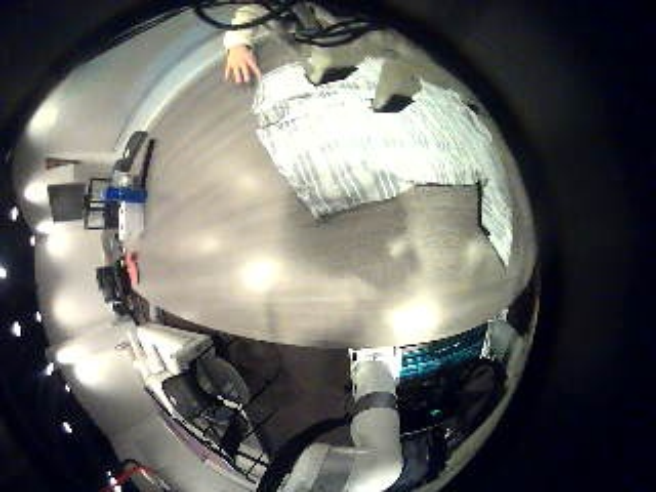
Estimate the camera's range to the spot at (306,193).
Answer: About 24.6 cm.
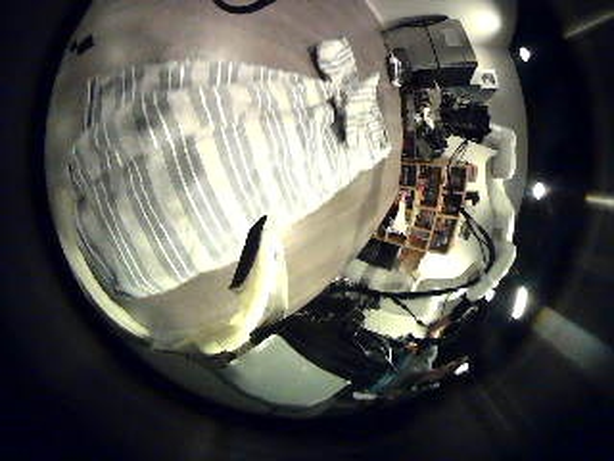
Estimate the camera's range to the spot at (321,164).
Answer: About 26.8 cm.
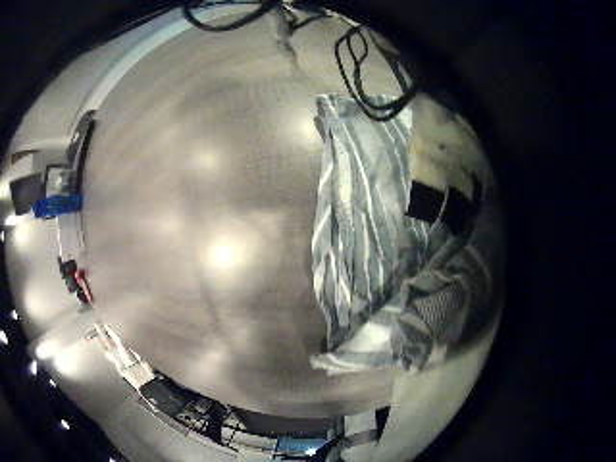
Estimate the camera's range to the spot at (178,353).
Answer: About 23.7 cm.
